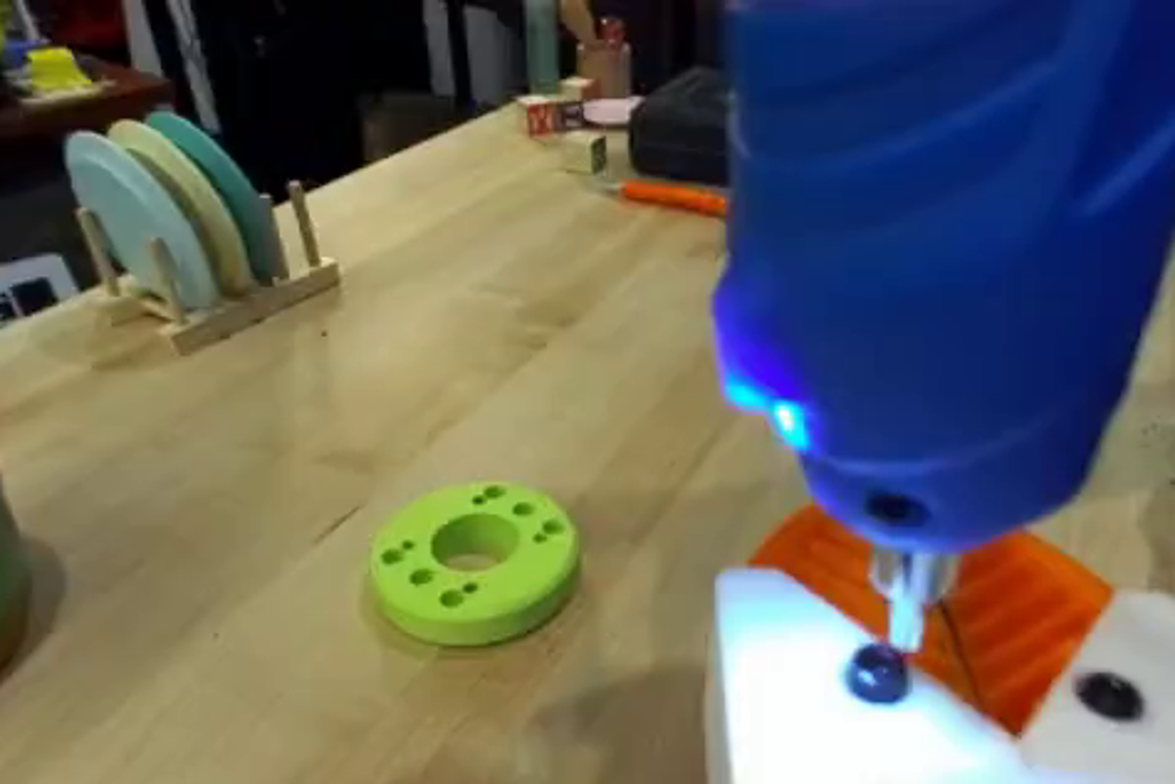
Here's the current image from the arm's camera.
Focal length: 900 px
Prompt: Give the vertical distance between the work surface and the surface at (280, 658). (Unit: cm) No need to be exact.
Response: 0 cm.

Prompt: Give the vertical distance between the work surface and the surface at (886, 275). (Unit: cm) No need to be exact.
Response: 25 cm.

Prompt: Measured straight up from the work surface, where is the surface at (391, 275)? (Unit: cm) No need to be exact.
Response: 0 cm.

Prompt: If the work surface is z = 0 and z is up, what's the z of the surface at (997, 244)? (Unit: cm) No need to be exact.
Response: 26 cm.

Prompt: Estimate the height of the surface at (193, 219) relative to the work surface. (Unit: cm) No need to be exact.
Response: 8 cm.

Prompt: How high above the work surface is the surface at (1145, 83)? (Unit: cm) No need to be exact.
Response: 27 cm.

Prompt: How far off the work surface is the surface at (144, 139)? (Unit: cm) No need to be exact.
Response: 12 cm.

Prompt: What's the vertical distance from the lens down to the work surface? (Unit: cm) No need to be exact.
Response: 28 cm.

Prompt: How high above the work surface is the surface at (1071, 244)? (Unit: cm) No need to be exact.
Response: 26 cm.

